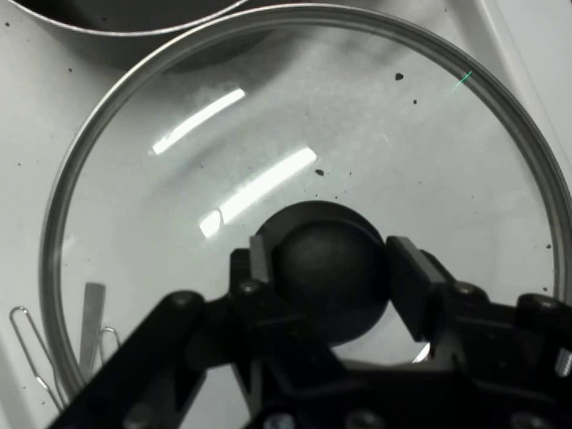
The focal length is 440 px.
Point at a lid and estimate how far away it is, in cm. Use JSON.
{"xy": [353, 117], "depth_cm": 33.1}
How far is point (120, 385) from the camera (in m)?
0.09
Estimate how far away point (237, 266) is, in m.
0.15
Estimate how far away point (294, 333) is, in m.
0.10
